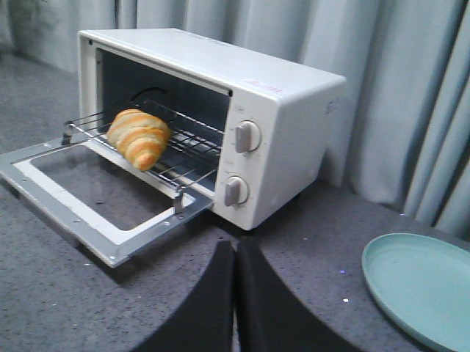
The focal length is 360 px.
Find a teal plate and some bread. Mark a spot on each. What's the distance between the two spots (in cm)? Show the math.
Teal plate: at (416, 274), depth ≈ 47.9 cm
Bread: at (137, 133), depth ≈ 47.7 cm
Gap across the image ≈ 41.4 cm
Depth gap = 47.9 - 47.7 = 0.2 cm
Distance = √(gap across the image² + depth gap²) = √(41.4² + 0.2²) = 41.4 cm
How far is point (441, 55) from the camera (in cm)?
53.6
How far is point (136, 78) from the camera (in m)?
0.633
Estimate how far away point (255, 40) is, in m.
0.685
